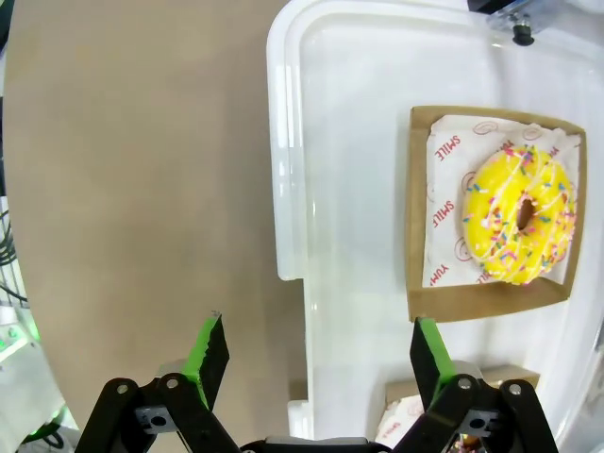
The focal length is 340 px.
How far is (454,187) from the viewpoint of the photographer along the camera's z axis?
0.213 meters

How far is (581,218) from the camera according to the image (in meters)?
0.191

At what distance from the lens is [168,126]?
8.22 inches

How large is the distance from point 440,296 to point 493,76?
160mm

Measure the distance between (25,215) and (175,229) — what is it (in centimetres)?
14.7

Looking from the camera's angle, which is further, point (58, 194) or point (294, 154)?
point (58, 194)

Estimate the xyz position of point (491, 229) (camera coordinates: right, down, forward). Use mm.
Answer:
(115, -2, 186)

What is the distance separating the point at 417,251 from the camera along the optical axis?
0.220 metres

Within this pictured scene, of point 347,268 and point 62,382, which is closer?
point 347,268

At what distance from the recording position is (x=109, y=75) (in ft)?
0.653

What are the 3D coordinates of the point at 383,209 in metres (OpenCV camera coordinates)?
(0.053, -0.016, 0.217)

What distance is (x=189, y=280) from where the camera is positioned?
0.232m

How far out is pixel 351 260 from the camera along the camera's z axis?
224mm

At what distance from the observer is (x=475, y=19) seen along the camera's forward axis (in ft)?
0.563

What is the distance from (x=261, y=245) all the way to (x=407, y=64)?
0.504 ft

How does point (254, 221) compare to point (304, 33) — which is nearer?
point (304, 33)

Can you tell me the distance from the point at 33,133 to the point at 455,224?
1.085ft
